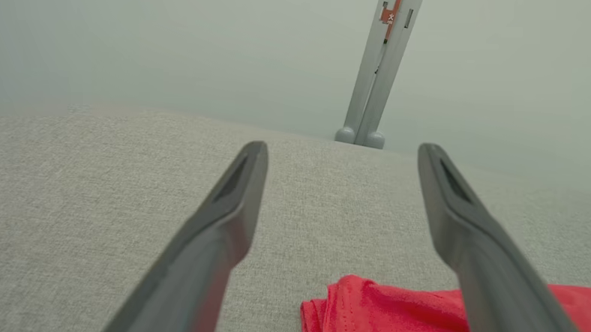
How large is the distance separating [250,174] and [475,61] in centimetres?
72.1

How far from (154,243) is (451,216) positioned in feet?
0.739

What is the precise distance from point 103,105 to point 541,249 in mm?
465

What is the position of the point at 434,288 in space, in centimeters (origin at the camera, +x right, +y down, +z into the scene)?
(10.0, 8.7, 25.9)

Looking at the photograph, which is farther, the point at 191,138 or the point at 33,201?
the point at 191,138

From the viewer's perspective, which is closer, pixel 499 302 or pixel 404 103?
pixel 499 302

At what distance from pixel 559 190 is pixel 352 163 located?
0.289 meters

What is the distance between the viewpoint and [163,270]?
7.0 centimetres

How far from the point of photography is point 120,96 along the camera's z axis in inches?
28.15

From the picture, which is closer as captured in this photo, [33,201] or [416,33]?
[33,201]

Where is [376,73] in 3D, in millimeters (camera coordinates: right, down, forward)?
(161, -182, 692)

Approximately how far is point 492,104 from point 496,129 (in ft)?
0.205

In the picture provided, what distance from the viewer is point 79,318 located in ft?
0.690

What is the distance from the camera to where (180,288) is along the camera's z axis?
68 millimetres

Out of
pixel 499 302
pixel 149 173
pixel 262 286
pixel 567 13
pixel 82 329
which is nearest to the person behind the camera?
pixel 499 302

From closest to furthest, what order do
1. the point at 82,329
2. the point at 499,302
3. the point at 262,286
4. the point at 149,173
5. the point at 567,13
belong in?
the point at 499,302 → the point at 82,329 → the point at 262,286 → the point at 149,173 → the point at 567,13

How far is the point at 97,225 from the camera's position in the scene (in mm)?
265

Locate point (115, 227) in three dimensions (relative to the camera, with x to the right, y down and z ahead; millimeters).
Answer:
(-121, 41, 265)

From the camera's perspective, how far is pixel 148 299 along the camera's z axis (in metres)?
0.066

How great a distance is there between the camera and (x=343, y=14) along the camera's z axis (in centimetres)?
63.1

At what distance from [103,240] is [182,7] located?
50.0 cm

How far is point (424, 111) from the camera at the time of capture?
733 millimetres

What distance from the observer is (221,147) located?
373 millimetres
